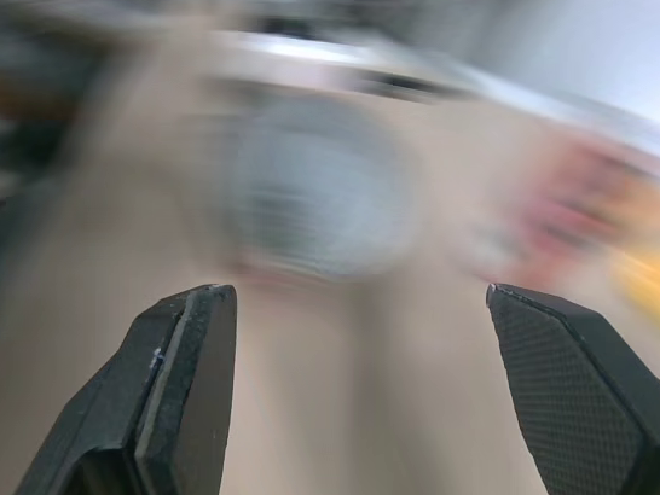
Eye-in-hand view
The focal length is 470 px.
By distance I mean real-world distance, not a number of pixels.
Point (x=583, y=222) and point (x=122, y=385) sit about 33 cm from each other.
The photo places point (x=589, y=371) at a depth of 7 cm.
The nearer to the camera, of point (x=519, y=228) and point (x=154, y=373), is point (x=154, y=373).
Straight-line distance, point (x=519, y=228) to point (x=214, y=306): 30 cm.
From where the picture was taken, point (x=583, y=222) is about 32 cm away.
